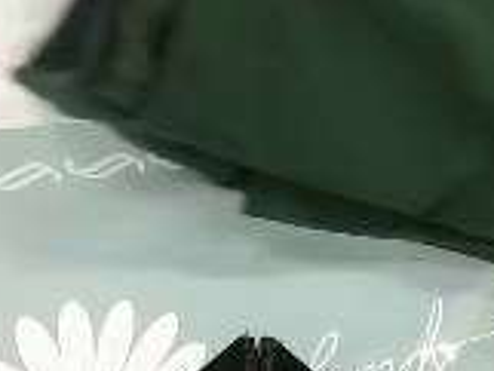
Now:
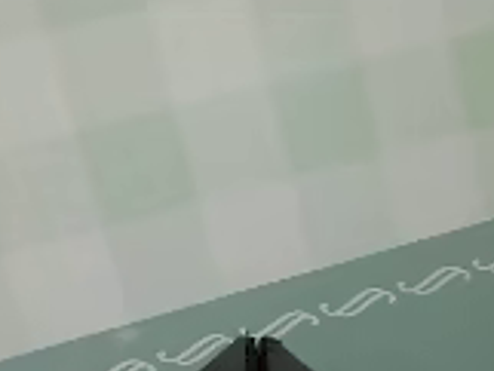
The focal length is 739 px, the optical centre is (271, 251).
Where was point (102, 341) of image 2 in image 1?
[9, 139]
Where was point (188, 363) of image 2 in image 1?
[93, 177]
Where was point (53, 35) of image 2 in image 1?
out of view
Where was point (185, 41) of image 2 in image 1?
out of view
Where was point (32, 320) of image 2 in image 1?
out of view
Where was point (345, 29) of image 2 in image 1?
out of view
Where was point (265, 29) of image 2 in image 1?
out of view
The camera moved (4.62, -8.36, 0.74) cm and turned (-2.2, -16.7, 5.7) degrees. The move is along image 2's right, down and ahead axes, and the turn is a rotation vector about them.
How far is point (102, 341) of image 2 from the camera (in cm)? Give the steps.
In image 1: (9, 139)
Lens distortion: small
Without the rotation = (9, 139) rotated by (2.2, 16.7, -5.7) degrees = (223, 132)
Shift in y = 132 - 341 = -209 px
Pixels from centre = 132 - 251 = -119 px
Depth = (focal length · move down - pixels from centre · move ahead) / shift = (739 · (-8.36) - (-119) · 0.74) / (-209) = (-6178.04 - (-88.06)) / (-209) = -6089.98 / (-209) = 29.1 cm
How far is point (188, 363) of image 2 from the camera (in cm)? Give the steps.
In image 1: (93, 177)
Lens distortion: small
Without the rotation = (93, 177) rotated by (2.2, 16.7, -5.7) degrees = (303, 158)
Shift in y = 158 - 363 = -205 px
Pixels from centre = 158 - 251 = -93 px
Depth = (focal length · move down - pixels from centre · move ahead) / shift = (739 · (-8.36) - (-93) · 0.74) / (-205) = (-6178.04 - (-68.82)) / (-205) = -6109.22 / (-205) = 29.8 cm
